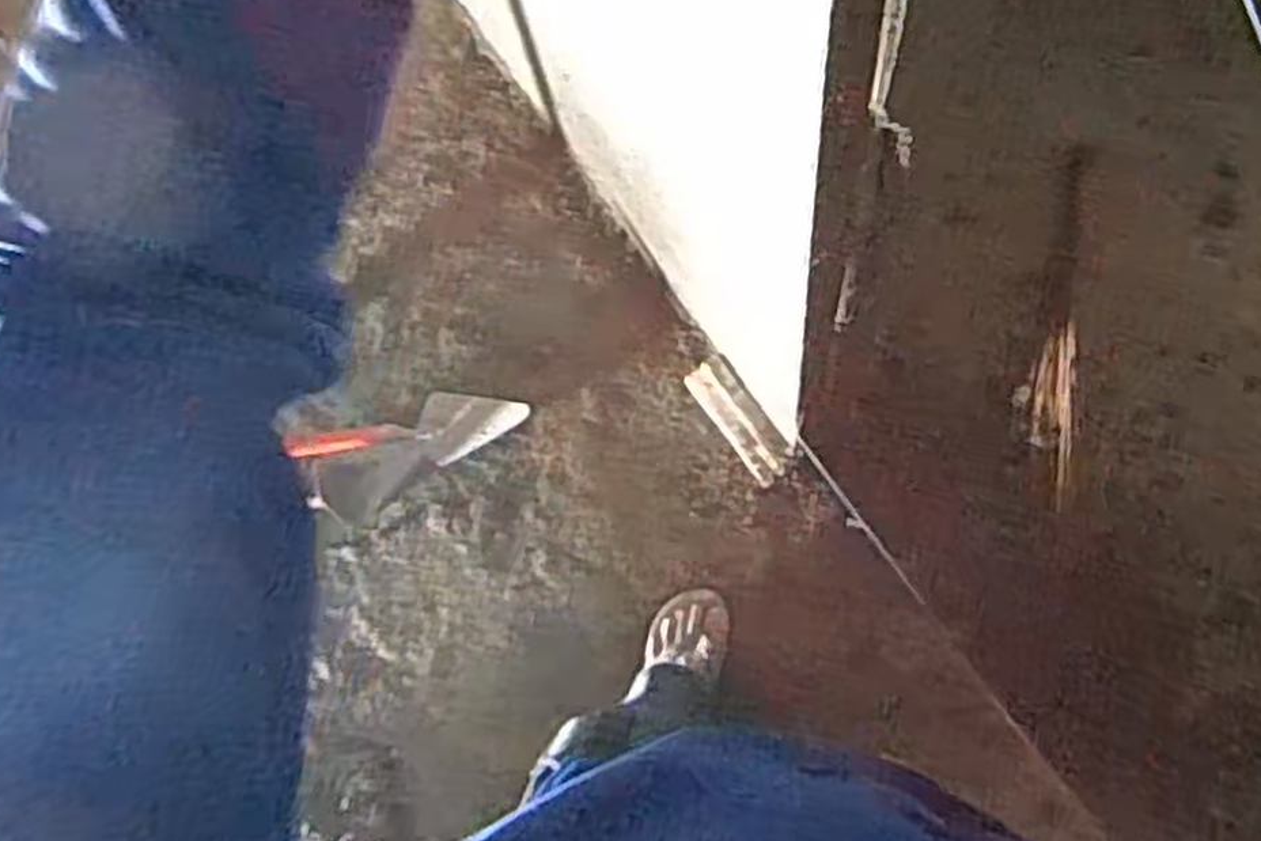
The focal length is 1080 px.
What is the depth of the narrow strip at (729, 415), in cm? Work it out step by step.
Opposite edges: (696, 367), (780, 479)
Actual span ≈ 20.5 cm
Span in the image = √((780 - 696)² + (479 - 367)²) = 140 px
Depth = focal length × actual span / span in the image = 1080 × 20.5 / 140 = 158.1 cm
